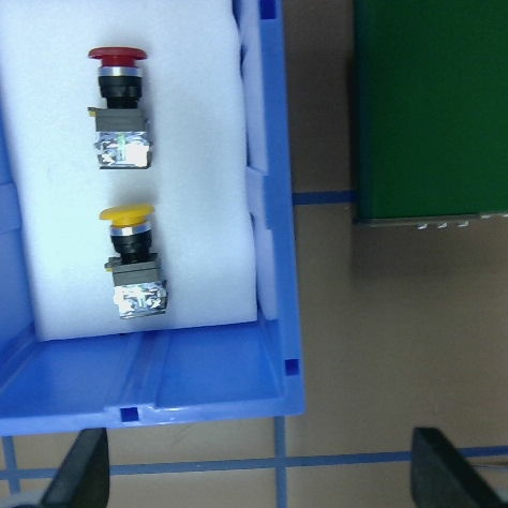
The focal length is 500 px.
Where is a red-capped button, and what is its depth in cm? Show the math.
Location: (114, 56)
Edges: (89, 57), (146, 57)
Size in the image = 146 - 89 = 57 px
True size ≈ 3.6 cm
Depth = focal length · true size / size in the image = 500 · 3.6 / 57 = 31.6 cm
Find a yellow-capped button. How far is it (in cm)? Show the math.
Location: (131, 214)
Edges: (101, 219), (151, 212)
Size in the image = √((151 - 101)² + (219 - 212)²) = 50 px
True size ≈ 3.4 cm
Depth = focal length · true size / size in the image = 500 · 3.4 / 50 = 34.0 cm
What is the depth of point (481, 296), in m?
0.424
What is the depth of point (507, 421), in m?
0.450
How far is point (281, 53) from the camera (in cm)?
24.7
